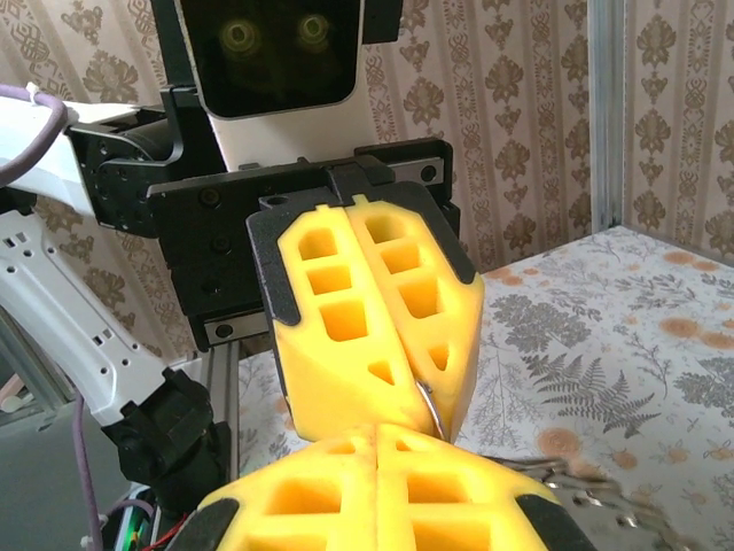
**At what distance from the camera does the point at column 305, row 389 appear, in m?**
0.098 m

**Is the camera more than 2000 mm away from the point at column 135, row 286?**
nope

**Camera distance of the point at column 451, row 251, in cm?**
11.3 cm

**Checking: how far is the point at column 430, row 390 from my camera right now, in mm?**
89 mm

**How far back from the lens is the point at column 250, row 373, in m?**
0.670 m

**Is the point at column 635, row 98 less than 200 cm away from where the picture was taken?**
yep

